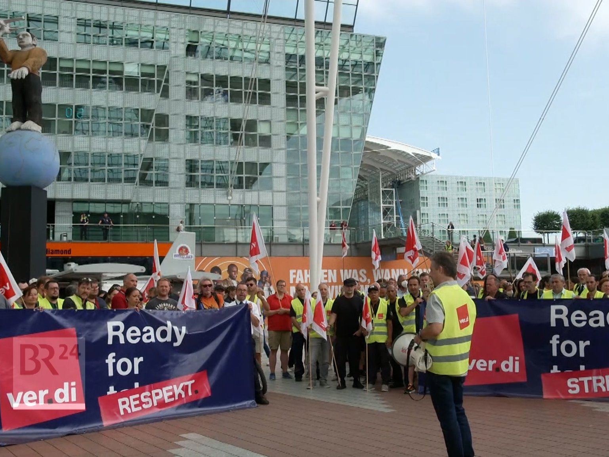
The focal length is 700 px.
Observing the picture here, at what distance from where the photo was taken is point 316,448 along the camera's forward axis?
24.7 ft

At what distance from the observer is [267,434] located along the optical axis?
833cm

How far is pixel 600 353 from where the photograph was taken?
32.9 feet

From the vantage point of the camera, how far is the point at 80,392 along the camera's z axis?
28.5 feet

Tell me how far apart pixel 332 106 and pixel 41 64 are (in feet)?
24.3

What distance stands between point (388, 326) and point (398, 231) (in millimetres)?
27734

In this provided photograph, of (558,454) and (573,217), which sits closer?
(558,454)

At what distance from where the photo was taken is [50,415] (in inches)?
329

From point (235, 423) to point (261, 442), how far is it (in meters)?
1.37

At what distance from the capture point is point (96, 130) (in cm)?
4210

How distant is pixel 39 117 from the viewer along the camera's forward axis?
17055 mm

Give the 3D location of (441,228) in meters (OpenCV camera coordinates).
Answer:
(7.85, 0.00, 39.65)

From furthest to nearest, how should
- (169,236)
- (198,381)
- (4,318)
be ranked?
(169,236) > (198,381) > (4,318)

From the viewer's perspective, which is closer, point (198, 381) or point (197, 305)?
point (198, 381)

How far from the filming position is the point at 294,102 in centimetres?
4536

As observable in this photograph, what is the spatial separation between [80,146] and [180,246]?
2171cm

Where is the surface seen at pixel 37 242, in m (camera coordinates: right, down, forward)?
(-6.02, 0.32, 16.04)

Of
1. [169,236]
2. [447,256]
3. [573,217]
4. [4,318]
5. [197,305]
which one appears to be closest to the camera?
[447,256]

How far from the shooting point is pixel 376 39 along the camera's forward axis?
154 ft

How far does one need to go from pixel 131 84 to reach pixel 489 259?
77.7 feet

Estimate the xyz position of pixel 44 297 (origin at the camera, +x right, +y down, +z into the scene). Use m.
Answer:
(-4.11, 1.09, 11.27)

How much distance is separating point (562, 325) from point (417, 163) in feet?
163

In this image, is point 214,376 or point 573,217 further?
point 573,217
